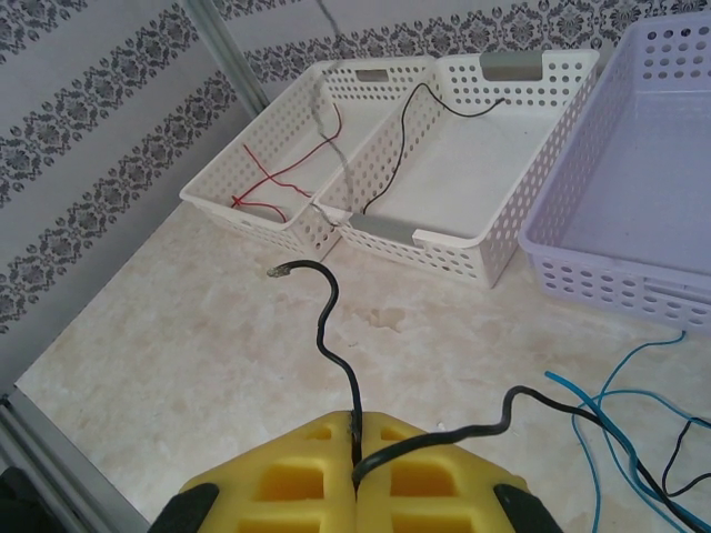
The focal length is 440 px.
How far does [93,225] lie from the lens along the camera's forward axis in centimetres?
75.0

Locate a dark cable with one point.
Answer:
(402, 147)

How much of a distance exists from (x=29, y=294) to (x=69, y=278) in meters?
0.062

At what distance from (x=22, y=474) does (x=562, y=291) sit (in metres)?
0.630

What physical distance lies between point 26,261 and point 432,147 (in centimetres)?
64.9

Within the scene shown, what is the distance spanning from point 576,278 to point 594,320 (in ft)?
0.158

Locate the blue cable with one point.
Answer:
(590,402)

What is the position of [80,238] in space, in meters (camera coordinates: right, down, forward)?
(-0.468, -0.056, 0.736)

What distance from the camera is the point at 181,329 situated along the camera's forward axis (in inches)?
22.52

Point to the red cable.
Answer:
(272, 179)

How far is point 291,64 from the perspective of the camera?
32.94 inches

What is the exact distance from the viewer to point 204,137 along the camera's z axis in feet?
2.900

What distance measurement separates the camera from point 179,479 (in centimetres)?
42.8

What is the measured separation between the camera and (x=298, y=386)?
0.443 m

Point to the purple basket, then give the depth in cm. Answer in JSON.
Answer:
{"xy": [578, 272], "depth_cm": 34.3}

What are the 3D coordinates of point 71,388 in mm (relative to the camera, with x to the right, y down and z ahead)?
(-382, 157, 582)

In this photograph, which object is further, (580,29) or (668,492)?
(580,29)

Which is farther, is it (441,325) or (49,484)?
(49,484)

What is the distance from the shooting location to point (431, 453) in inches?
2.87

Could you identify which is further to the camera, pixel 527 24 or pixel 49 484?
pixel 527 24

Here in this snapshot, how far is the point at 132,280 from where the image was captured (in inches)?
27.31

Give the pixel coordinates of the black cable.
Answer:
(323, 334)
